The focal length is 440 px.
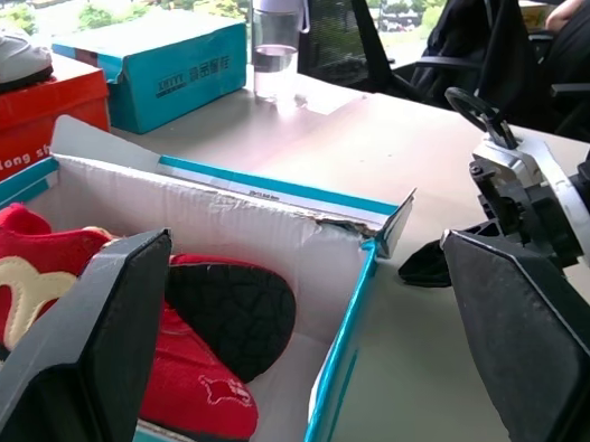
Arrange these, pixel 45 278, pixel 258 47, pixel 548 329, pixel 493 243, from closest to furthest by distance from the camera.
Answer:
1. pixel 548 329
2. pixel 493 243
3. pixel 45 278
4. pixel 258 47

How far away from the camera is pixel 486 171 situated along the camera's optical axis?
0.284m

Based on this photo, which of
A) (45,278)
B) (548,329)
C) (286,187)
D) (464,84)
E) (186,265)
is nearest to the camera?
(548,329)

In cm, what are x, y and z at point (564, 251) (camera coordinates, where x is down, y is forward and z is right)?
(1.7, 26.0, 15.5)

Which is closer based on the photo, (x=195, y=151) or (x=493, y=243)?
(x=493, y=243)

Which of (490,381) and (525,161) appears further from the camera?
(525,161)

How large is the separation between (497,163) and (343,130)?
0.317 m

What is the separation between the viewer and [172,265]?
234mm

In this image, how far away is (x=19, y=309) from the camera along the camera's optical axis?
0.567 ft

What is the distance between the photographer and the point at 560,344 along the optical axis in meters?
0.067

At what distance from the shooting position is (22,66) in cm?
38.7

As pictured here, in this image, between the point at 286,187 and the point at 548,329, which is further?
the point at 286,187

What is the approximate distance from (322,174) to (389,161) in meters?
0.083

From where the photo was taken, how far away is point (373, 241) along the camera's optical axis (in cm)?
23.3

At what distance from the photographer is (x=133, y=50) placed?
19.18 inches

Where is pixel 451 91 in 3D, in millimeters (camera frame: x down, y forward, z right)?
(-87, 298, 104)

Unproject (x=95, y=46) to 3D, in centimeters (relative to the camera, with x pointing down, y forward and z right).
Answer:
(-20.5, 50.1, -23.3)

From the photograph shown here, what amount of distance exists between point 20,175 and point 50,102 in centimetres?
18.8

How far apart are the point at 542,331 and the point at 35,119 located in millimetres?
452

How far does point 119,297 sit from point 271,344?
184 millimetres

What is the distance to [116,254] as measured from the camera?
0.079m

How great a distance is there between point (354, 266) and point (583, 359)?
18.1 centimetres

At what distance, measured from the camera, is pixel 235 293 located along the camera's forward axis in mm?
236
